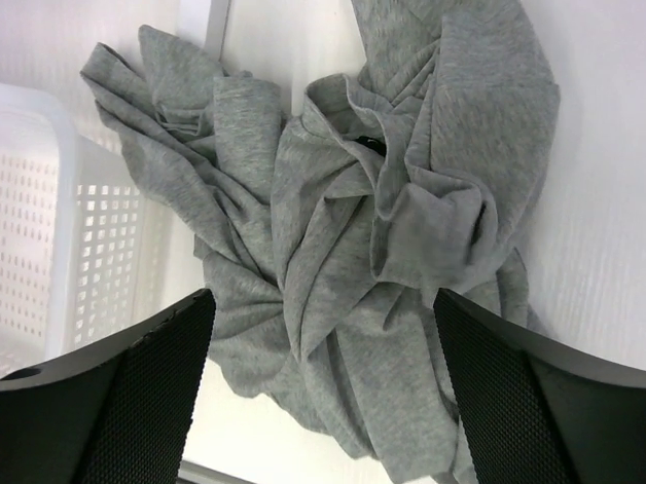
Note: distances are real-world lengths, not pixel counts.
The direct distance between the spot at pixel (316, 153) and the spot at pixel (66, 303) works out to 6.9 in.
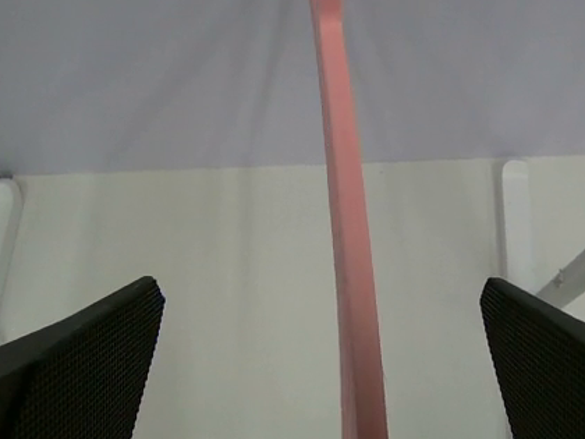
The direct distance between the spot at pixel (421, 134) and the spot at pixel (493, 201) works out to 4.5 in.
